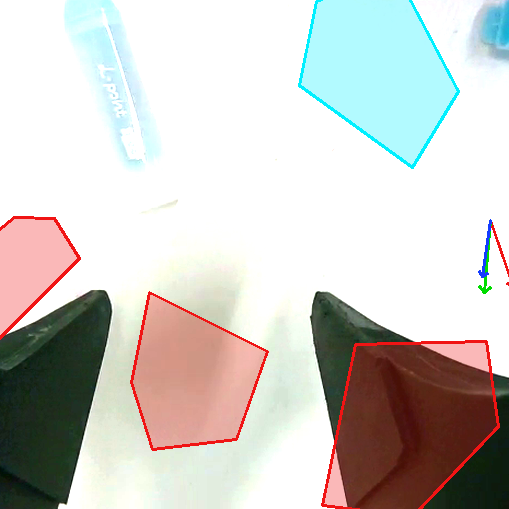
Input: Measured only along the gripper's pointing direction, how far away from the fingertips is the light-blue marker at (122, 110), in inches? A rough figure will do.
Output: Roughly 3 in
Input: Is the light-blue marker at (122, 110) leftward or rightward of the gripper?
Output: Left
